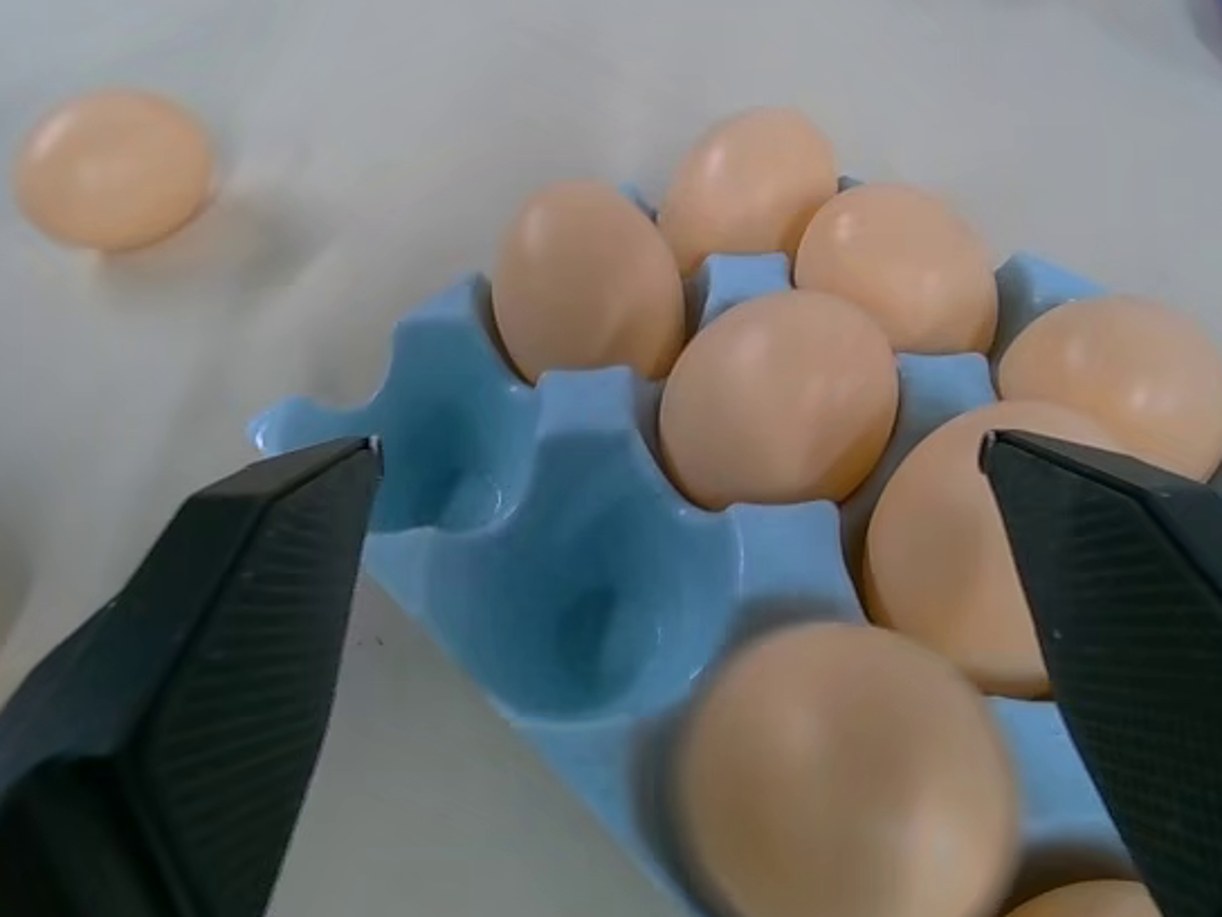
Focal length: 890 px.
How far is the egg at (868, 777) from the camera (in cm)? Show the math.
True span ≈ 4.6 cm
Edge pixels: (672, 777), (1014, 777)
Span in pixels = 1014 - 672 = 342 px
Distance = focal length · true span / span in pixels = 890 · 4.6 / 342 = 12.0 cm
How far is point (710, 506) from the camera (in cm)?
16.2
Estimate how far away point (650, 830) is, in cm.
11.7
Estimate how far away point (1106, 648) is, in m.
0.08
